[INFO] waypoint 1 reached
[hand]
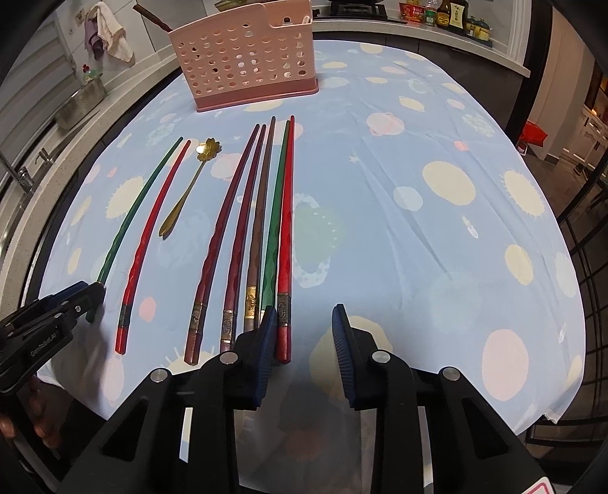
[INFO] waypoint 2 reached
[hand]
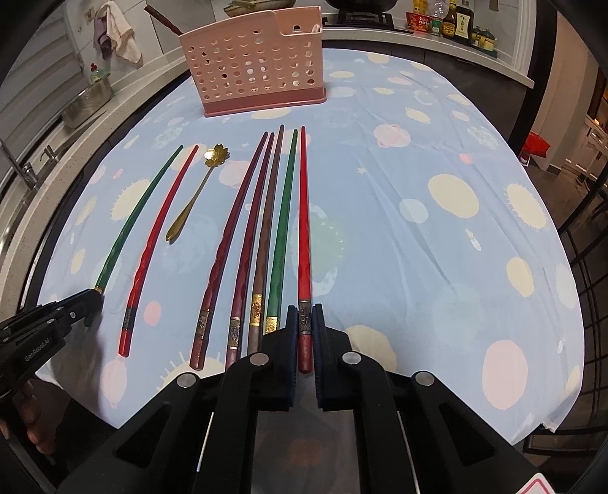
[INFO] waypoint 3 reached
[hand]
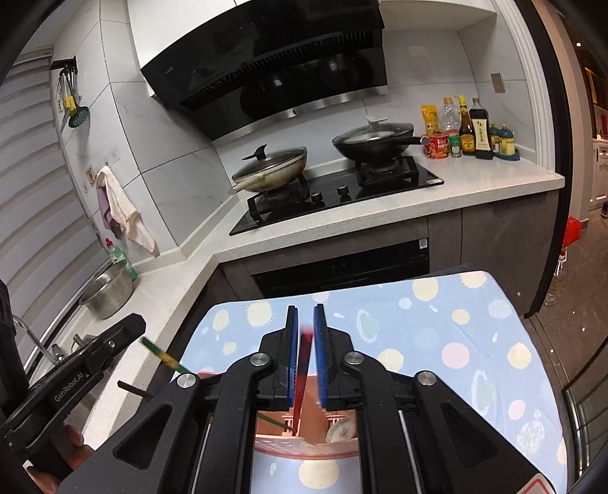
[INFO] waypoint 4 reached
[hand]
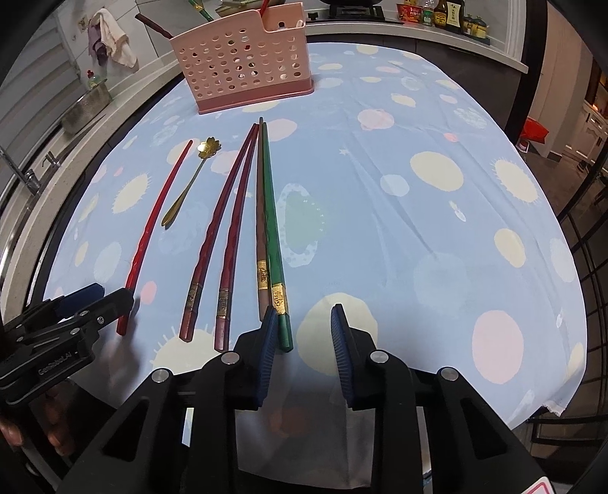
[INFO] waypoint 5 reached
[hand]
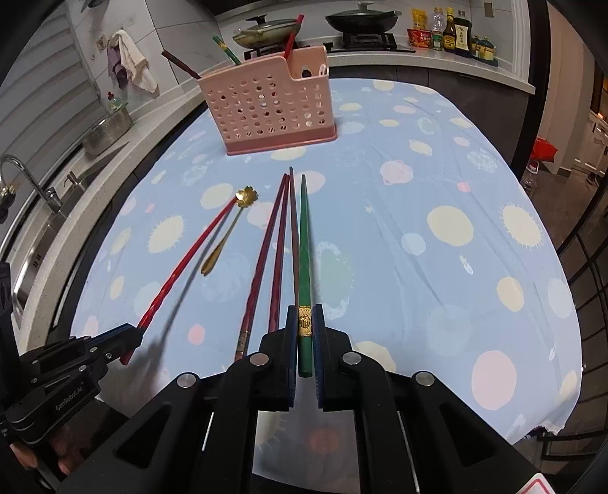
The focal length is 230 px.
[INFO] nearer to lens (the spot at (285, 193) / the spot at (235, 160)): The spot at (285, 193)
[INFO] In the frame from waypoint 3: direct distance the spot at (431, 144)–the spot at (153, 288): 1238 mm
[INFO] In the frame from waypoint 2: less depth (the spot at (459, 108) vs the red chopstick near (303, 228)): The red chopstick near (303, 228)
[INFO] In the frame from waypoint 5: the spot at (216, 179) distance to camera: 322 mm
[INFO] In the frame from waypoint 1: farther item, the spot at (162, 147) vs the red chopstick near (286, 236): The spot at (162, 147)
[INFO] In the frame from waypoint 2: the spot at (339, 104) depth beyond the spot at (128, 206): 54 mm
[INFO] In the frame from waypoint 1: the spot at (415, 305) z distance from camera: 127 mm
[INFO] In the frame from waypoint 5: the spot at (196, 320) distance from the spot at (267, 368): 153 mm
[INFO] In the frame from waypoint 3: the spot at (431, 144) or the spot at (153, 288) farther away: The spot at (431, 144)
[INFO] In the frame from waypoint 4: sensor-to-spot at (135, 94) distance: 381 mm
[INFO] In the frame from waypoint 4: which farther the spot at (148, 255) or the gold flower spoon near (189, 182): The gold flower spoon near (189, 182)
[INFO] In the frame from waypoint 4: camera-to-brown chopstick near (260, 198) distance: 183 mm
